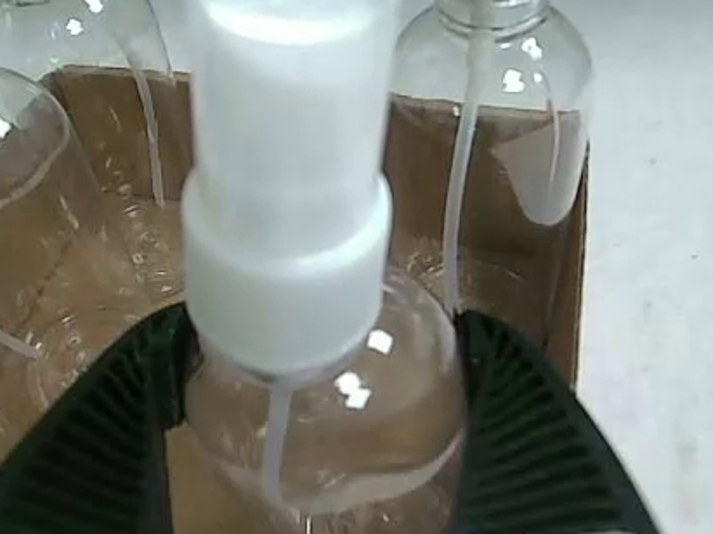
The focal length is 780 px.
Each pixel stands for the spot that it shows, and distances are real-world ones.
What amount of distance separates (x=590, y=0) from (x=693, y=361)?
0.556 feet

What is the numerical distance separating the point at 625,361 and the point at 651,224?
5.1cm

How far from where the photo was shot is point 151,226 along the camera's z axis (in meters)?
0.25

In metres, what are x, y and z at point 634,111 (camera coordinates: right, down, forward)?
(0.098, -0.055, 0.277)

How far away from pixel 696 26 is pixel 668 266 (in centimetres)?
12.3

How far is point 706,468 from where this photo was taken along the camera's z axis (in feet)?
0.65

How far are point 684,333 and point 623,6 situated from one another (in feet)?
0.51

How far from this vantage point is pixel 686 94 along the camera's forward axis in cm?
28.0

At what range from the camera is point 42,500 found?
0.09 m

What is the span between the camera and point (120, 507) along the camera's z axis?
0.307ft

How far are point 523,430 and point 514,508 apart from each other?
0.57 inches

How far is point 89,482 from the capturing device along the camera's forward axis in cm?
9.6

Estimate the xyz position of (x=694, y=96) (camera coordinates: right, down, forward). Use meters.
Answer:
(0.120, -0.061, 0.279)

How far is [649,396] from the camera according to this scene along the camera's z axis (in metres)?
0.21

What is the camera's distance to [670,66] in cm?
29.0

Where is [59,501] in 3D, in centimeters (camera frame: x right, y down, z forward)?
(-3.5, 2.7, 9.2)

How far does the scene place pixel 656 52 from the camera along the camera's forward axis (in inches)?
11.61
